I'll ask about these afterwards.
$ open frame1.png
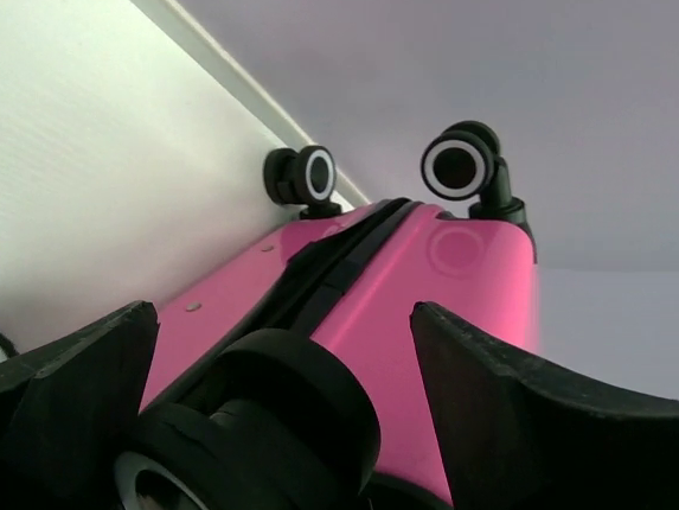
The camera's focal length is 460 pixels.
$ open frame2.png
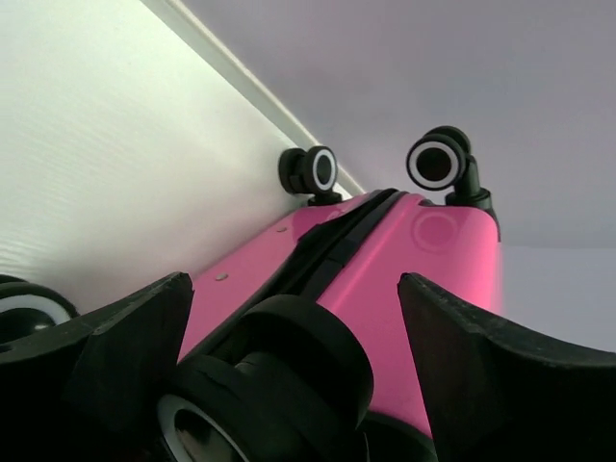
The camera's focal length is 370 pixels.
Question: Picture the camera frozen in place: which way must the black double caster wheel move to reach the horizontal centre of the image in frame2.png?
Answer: left

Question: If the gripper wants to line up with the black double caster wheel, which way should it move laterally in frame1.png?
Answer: right

